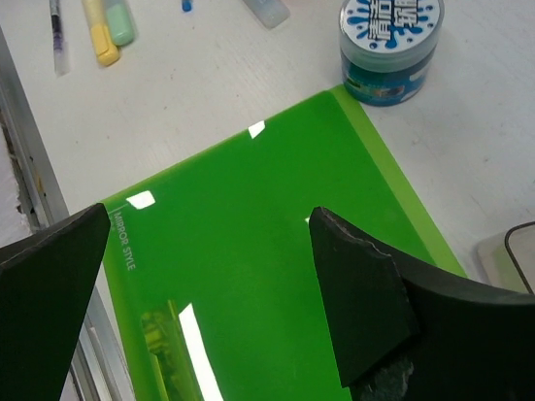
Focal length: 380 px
Input: Work out how far the green folder is from the camera's viewpoint.
a: 0.309 m
b: 0.464 m
Output: a: 0.309 m
